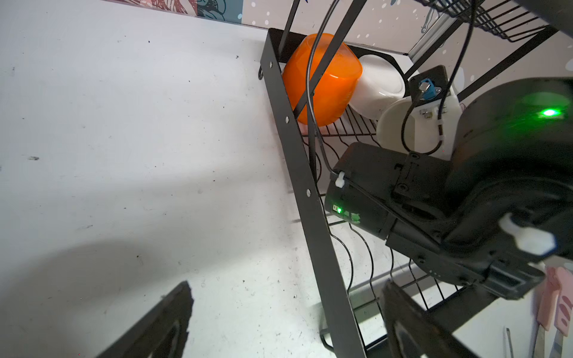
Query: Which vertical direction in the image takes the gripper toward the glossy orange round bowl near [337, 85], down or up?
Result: Up.
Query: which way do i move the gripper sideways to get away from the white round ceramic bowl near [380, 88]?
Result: Left.
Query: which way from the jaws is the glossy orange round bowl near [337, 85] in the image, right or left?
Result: Right.
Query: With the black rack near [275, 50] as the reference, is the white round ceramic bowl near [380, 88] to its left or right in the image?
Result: Right.
